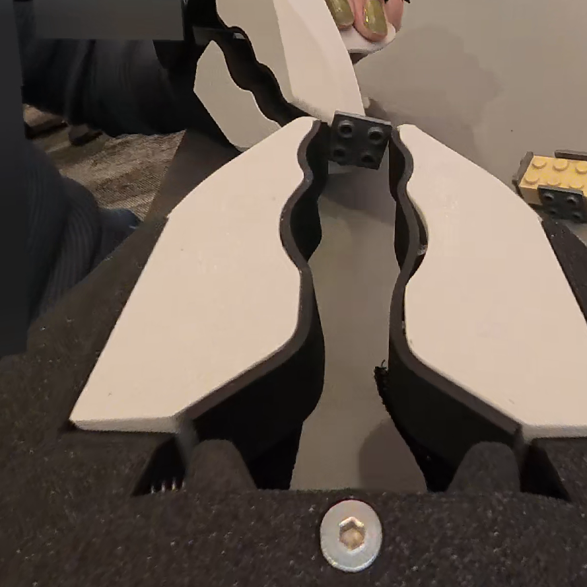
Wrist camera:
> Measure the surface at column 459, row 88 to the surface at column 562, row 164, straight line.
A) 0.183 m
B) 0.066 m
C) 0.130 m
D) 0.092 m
D
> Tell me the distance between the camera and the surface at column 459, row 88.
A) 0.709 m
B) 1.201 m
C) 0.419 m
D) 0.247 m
D
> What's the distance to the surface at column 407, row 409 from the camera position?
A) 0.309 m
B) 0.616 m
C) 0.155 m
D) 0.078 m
D
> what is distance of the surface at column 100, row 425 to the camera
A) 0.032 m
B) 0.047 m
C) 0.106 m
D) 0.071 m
D
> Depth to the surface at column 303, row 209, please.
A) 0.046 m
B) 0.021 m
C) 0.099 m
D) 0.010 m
C
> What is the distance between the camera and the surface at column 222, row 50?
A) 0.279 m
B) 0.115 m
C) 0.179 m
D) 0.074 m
C
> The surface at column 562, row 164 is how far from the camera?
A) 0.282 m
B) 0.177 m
B
